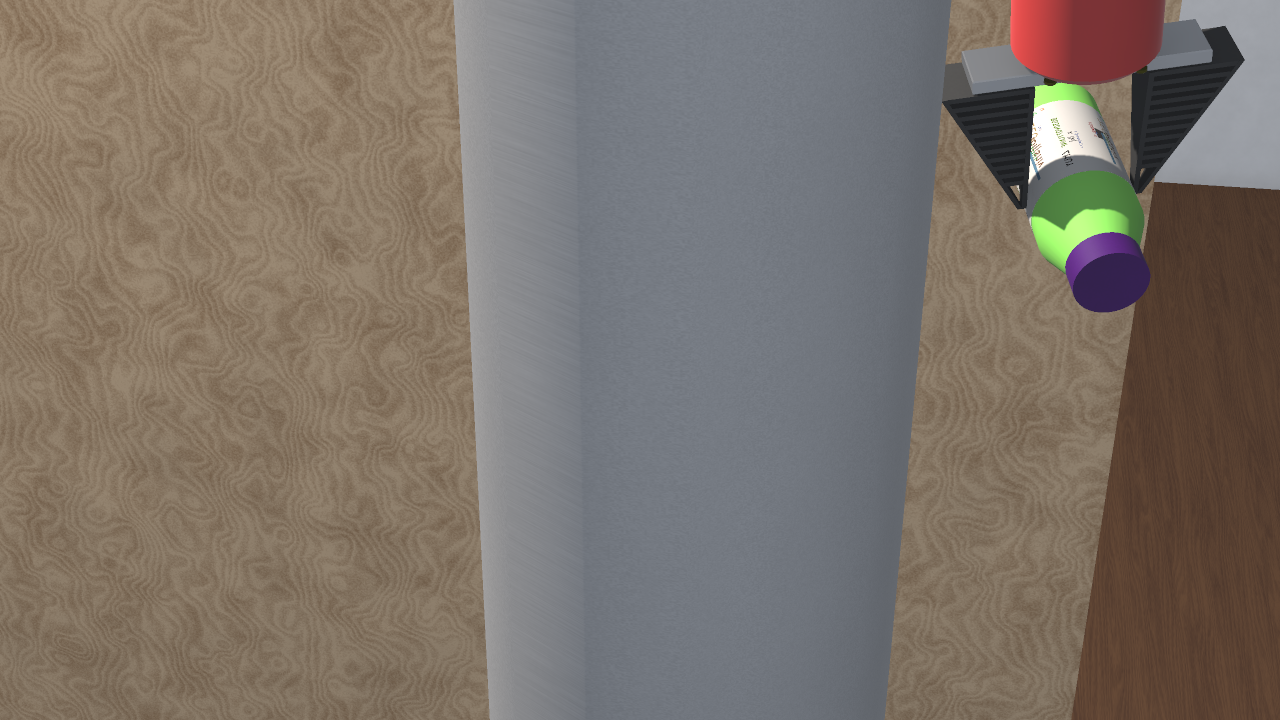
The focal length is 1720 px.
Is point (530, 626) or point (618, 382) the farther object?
point (530, 626)

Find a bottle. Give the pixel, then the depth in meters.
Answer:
(1084, 201), 0.678 meters

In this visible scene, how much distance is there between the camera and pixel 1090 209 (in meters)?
0.68

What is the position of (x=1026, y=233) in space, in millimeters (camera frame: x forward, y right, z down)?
(832, 187, -61)

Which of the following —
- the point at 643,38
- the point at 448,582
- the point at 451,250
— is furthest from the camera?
the point at 448,582

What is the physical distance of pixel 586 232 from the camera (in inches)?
9.56

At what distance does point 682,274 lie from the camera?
242 millimetres

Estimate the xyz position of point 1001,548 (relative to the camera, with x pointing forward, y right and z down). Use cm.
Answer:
(93.1, 19.5, 10.2)

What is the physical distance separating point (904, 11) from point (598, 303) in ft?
0.19

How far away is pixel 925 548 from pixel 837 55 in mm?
735

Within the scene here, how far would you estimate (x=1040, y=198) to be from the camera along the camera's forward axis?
27.36 inches

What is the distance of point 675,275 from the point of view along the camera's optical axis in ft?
0.79

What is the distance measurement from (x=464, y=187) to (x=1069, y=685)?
0.78 meters

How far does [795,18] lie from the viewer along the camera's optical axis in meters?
0.23

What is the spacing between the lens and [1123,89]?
2.577ft

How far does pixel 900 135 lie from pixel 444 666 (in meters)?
0.86

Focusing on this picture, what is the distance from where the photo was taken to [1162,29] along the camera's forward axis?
2.113 ft

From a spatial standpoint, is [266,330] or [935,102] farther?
[266,330]
